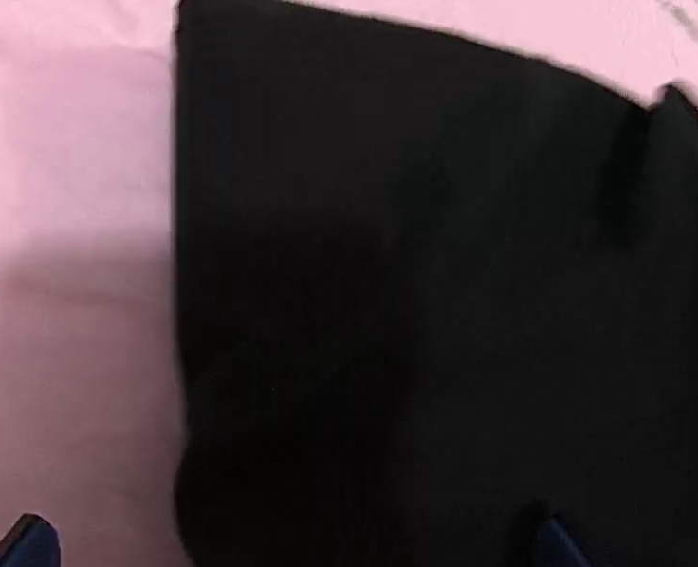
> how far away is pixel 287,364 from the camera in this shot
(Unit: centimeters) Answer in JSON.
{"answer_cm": 13.6}
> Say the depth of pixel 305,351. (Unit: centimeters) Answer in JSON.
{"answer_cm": 13.7}
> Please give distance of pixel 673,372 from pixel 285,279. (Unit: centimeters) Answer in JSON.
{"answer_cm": 10.7}
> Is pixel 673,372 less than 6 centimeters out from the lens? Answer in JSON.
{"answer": false}
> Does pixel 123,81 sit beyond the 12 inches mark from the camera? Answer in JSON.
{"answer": false}
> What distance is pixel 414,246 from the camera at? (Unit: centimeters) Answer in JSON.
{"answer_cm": 14.6}
